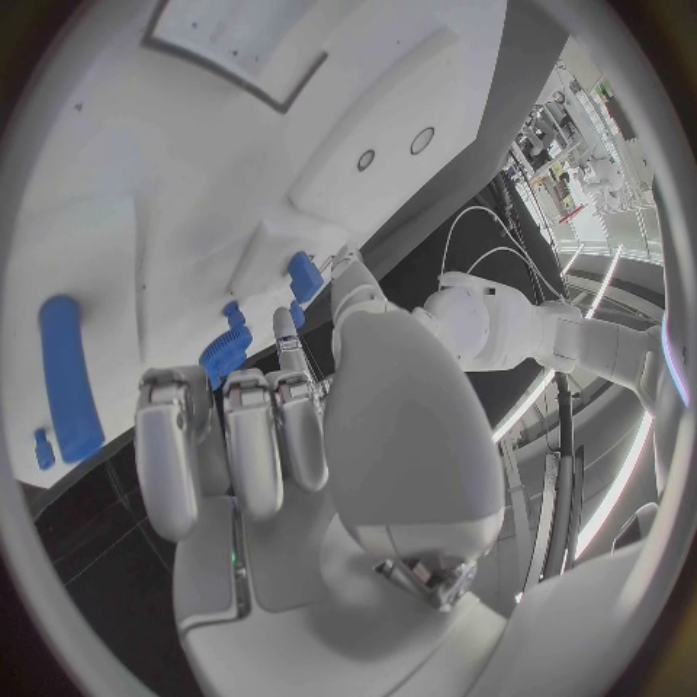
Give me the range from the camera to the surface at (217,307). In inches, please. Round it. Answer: 5 inches
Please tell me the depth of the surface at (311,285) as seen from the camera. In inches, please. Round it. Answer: 5 inches
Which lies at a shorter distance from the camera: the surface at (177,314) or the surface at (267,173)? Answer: the surface at (267,173)
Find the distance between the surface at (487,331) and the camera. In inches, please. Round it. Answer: 8 inches
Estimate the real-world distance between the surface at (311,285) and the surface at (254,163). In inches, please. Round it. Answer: 3 inches
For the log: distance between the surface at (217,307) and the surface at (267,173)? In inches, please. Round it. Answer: 4 inches
